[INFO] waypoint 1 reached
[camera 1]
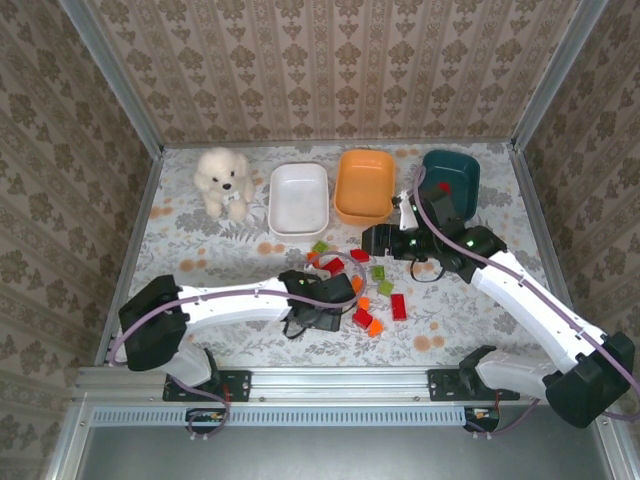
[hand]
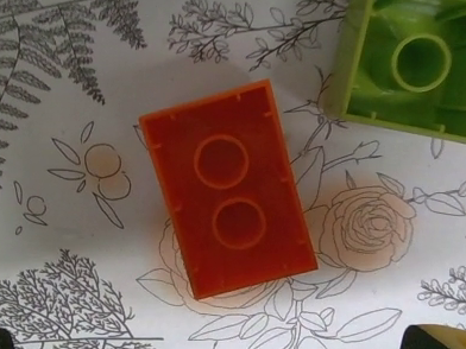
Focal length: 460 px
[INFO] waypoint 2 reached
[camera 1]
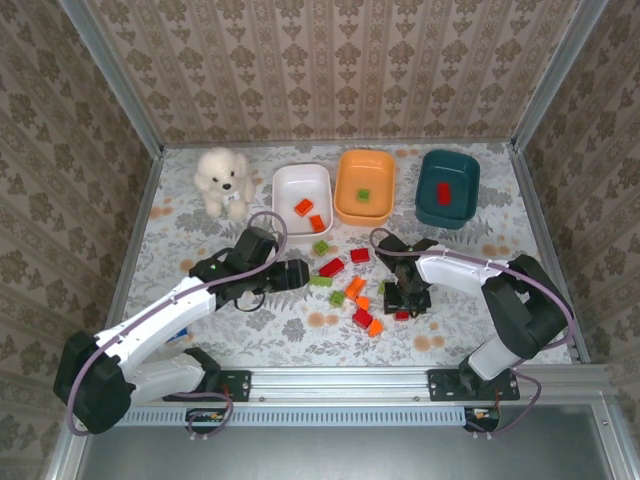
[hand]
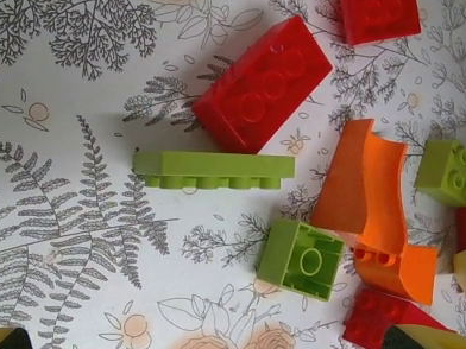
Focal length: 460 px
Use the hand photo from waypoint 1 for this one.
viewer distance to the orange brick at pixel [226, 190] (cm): 11.3
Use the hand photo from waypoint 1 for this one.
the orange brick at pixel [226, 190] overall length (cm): 4.8
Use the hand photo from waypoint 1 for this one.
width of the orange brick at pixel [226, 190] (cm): 3.1
